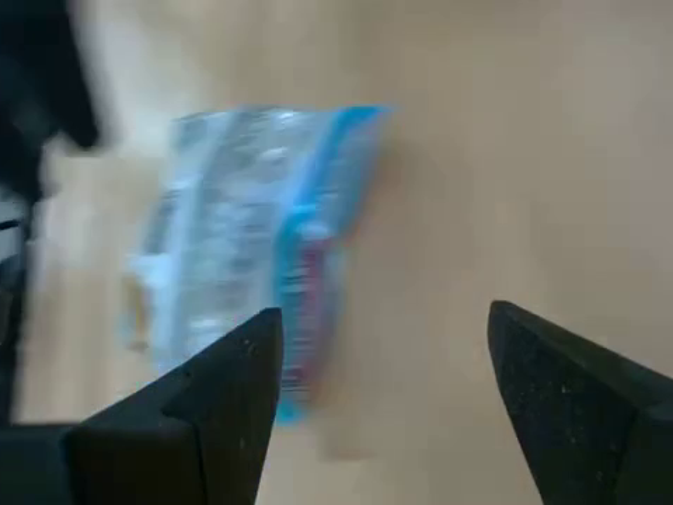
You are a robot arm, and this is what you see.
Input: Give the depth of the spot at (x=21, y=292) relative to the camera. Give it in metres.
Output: 0.323 m, roughly.
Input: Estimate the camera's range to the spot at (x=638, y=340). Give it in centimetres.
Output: The spot at (x=638, y=340) sits about 13.0 cm away.
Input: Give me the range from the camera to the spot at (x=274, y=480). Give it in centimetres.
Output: That's 18.0 cm.
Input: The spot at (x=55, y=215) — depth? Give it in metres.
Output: Somewhere near 0.332 m.
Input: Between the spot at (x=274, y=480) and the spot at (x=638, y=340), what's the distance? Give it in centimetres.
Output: I get 13.8 cm.
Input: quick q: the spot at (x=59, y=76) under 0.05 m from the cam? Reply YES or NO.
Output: NO
